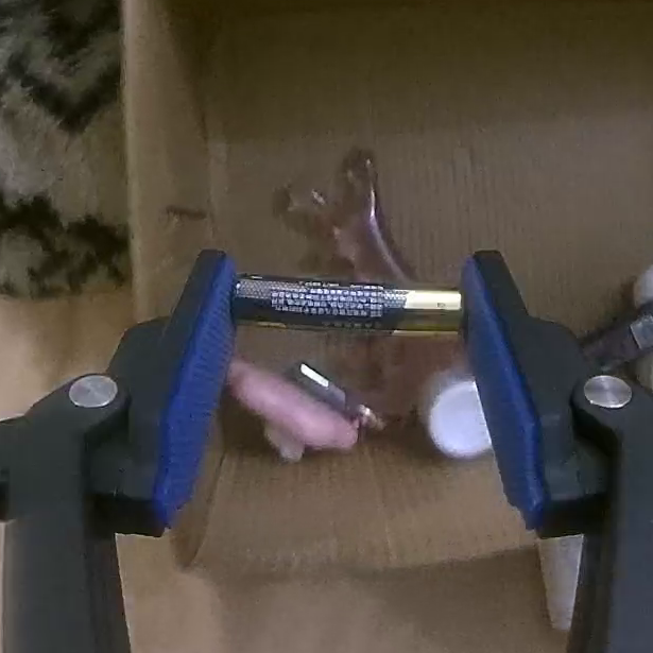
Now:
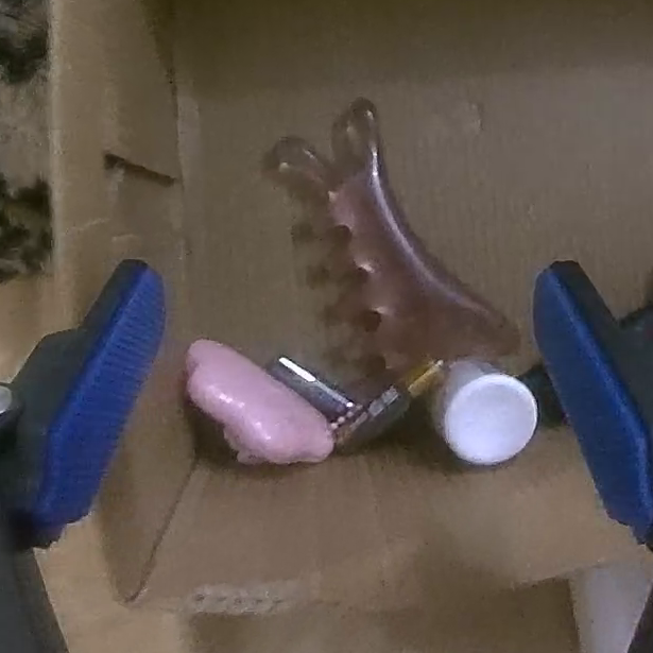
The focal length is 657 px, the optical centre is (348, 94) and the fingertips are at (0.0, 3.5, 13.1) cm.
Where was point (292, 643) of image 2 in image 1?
[305, 606]
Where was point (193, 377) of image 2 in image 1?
[239, 379]
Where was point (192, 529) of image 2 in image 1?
[229, 506]
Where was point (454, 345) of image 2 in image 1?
[439, 357]
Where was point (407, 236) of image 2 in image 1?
[399, 265]
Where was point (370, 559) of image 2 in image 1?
[375, 531]
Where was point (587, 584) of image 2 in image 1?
[552, 555]
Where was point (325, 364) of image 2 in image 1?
[333, 372]
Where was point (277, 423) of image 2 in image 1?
[312, 416]
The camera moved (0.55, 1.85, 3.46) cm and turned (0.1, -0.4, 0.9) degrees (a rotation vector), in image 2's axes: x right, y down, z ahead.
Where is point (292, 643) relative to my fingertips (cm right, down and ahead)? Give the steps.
Match in image 1: (305, 606)
Lens distortion: too large to triangulate
Depth ~ 15.4 cm
Right of the camera ~ -1.8 cm
Down from the camera ~ 17.5 cm
Offset = (right, down, depth) - fingertips = (-1.8, 17.5, 15.4) - (0.0, 3.5, 13.1) = (-1.8, 14.0, 2.3) cm
Would closing now pinch that exact spot? no
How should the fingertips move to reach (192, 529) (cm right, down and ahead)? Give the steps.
Match in image 1: (229, 506)
Lens distortion: too large to triangulate
Depth ~ 13.4 cm
Right of the camera ~ -3.9 cm
Down from the camera ~ 10.8 cm
Offset = (right, down, depth) - fingertips = (-3.9, 10.8, 13.4) - (0.0, 3.5, 13.1) = (-3.9, 7.3, 0.3) cm
Would closing now pinch that exact spot? no
